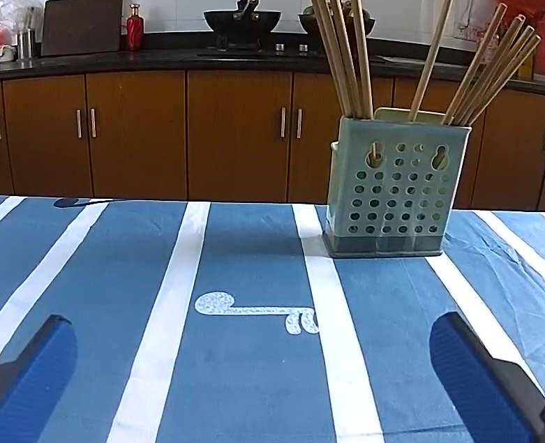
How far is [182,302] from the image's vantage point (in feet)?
1.18

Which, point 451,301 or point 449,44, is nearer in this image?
point 451,301

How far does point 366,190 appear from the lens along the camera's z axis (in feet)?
1.37

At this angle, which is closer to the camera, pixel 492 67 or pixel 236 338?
pixel 236 338

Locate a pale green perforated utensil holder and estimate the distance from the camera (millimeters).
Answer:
(393, 193), 421 millimeters

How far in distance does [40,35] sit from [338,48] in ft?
6.94

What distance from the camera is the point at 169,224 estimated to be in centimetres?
49.5

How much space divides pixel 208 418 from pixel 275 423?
41 mm

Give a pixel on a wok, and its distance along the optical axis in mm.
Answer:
[243, 26], 1583 mm

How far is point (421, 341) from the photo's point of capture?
32.1 centimetres

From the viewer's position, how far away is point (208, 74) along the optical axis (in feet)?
4.84

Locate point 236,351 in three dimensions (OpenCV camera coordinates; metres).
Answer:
(-0.026, 0.096, 0.305)

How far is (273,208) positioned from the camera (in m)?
0.55

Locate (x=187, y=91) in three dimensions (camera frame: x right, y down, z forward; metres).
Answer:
(-0.310, -0.473, 1.496)

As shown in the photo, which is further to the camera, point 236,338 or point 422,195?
point 422,195

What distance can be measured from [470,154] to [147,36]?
1.61 m

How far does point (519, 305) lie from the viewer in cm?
36.4

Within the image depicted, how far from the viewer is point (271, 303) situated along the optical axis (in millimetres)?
365

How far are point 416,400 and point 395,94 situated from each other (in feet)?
4.81
